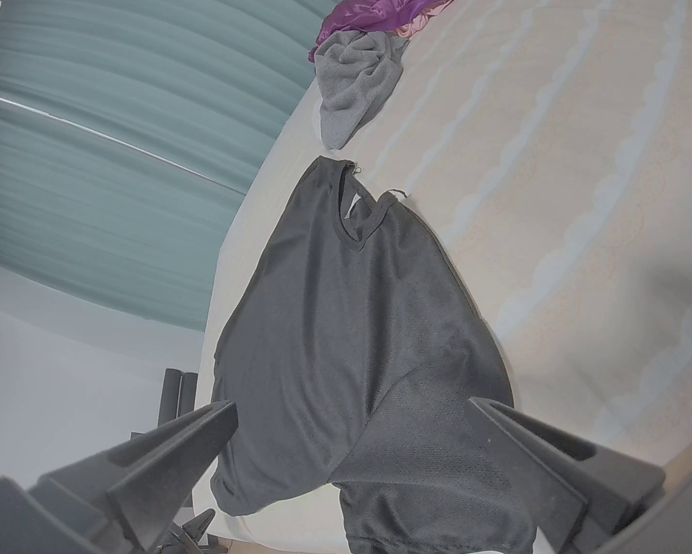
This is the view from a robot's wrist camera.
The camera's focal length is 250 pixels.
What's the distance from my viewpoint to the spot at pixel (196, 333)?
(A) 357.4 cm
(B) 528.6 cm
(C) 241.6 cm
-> (C)
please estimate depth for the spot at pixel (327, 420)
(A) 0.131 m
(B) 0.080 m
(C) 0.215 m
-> (C)
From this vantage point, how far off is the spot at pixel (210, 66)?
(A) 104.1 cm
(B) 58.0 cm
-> (A)
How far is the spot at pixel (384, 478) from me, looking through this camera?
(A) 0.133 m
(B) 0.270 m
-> (A)
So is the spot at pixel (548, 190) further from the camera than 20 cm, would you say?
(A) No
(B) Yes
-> (A)
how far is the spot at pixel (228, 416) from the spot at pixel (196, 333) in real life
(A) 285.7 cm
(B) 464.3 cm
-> (A)
